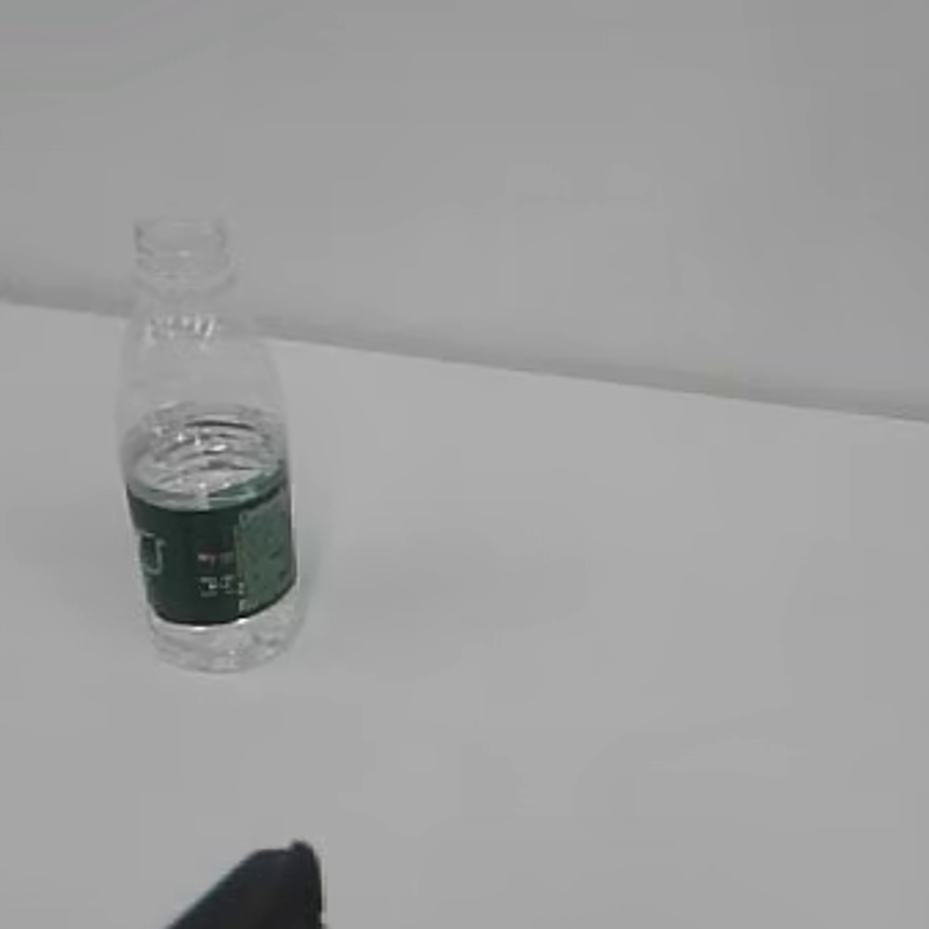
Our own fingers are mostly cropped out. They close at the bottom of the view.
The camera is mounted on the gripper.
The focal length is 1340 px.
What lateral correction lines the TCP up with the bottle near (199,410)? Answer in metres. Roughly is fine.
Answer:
left: 0.14 m
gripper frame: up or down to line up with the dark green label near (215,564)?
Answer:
down
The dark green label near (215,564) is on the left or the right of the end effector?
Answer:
left
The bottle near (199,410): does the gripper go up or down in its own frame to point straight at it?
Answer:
down
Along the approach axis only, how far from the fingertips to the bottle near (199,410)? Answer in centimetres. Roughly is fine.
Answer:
approx. 37 cm
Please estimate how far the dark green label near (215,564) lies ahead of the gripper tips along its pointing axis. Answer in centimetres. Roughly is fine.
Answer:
approx. 37 cm
